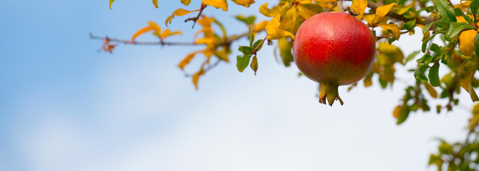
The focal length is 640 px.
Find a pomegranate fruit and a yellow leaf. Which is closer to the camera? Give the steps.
Pomegranate fruit: pixel (334, 52), depth ≈ 66.3 cm
Yellow leaf: pixel (178, 14), depth ≈ 78.7 cm
Compare the depths: 66.3 < 78.7
Closer: pomegranate fruit
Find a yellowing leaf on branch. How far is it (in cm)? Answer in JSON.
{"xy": [466, 40], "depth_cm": 72.3}
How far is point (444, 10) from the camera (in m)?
0.683
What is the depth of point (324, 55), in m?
0.666
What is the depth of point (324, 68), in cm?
67.2
